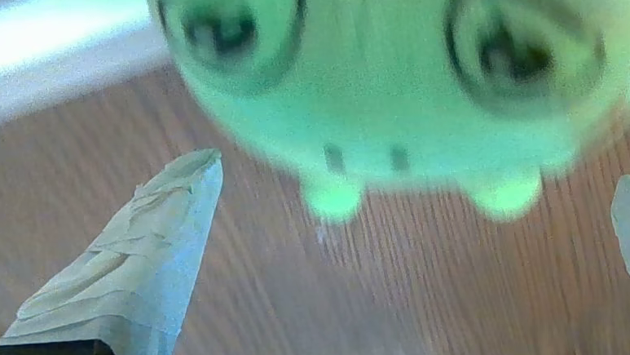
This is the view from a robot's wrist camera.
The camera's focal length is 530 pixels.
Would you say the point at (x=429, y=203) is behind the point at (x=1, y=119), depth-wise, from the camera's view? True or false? True
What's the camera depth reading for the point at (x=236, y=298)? Around 25.8 cm
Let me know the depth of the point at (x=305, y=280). Around 26.2 cm
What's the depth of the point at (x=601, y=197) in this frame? Around 27.8 cm
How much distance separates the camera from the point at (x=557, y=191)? Around 27.3 cm
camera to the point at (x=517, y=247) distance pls Around 27.8 cm
